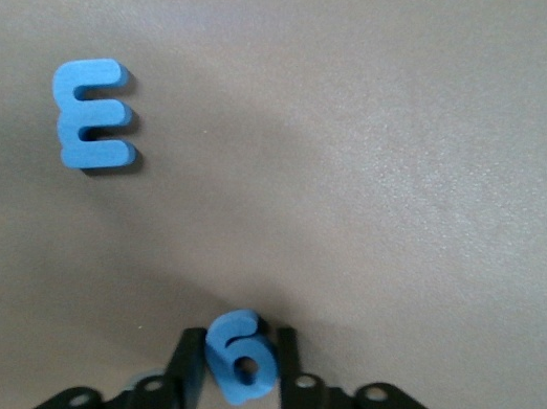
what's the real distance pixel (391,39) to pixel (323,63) 2.5 cm
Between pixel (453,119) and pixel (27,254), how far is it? 16.5 cm
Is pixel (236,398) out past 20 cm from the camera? No
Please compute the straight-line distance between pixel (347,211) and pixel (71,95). 10.5 cm
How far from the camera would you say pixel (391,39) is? 14.2 cm
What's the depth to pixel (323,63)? 14.2 cm
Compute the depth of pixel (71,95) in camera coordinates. 13.6 cm
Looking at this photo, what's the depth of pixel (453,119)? 14.6 cm
